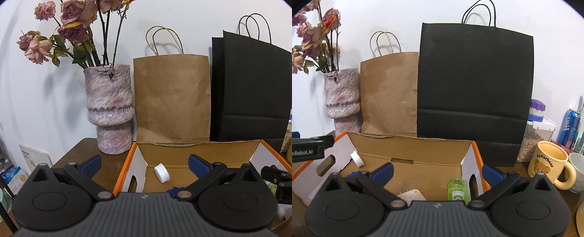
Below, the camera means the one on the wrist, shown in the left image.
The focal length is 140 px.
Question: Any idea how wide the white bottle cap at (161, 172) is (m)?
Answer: 0.025 m

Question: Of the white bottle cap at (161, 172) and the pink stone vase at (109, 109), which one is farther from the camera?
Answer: the pink stone vase

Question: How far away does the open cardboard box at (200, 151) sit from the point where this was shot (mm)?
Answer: 292 mm

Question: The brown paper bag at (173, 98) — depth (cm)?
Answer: 34.0 cm

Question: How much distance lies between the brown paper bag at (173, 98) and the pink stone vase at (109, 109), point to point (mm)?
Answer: 162 mm

